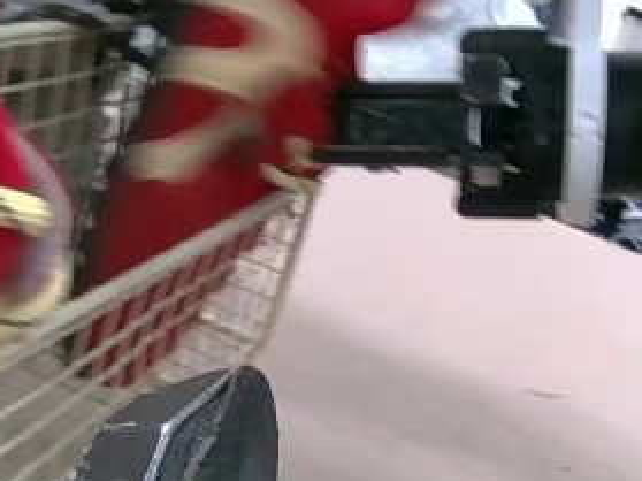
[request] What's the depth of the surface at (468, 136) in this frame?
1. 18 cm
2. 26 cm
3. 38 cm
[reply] 2. 26 cm
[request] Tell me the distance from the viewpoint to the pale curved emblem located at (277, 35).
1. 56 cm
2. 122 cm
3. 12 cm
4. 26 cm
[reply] 4. 26 cm
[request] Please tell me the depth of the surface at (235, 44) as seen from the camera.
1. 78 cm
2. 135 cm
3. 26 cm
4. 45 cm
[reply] 3. 26 cm
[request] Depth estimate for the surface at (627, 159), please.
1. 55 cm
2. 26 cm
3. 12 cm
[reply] 2. 26 cm
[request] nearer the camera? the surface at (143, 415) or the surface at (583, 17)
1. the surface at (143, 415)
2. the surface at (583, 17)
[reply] 1. the surface at (143, 415)
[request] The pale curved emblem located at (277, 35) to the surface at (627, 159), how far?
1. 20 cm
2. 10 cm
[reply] 2. 10 cm
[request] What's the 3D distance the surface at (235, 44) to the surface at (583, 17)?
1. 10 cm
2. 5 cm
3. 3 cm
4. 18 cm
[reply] 1. 10 cm
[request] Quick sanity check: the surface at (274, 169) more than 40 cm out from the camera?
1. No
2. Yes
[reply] 1. No
